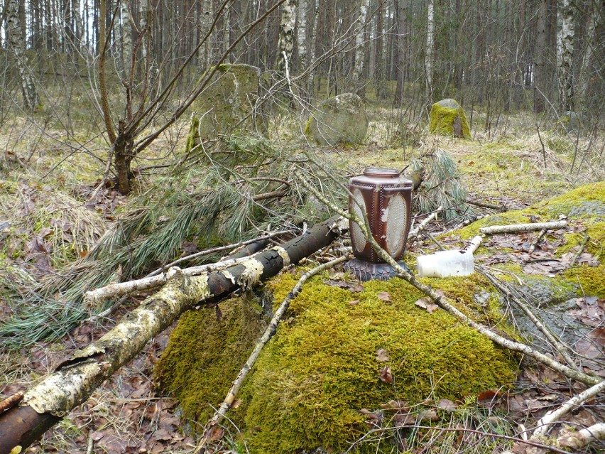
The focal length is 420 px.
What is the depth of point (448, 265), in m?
2.551
